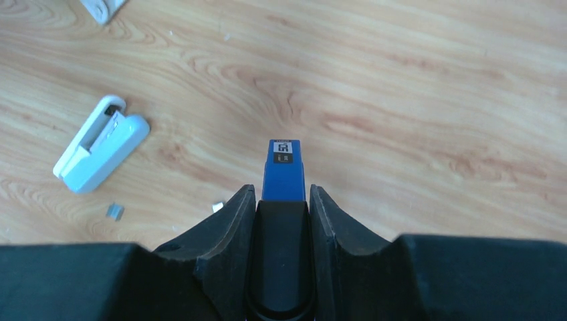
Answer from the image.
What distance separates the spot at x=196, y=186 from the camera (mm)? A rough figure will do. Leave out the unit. 303
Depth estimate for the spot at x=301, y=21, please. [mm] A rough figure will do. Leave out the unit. 295
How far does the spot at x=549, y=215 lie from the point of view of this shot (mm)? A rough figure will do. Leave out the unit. 259
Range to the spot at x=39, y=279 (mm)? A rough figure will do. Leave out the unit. 31
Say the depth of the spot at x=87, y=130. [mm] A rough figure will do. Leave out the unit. 290
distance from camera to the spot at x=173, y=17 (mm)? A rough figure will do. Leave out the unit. 314
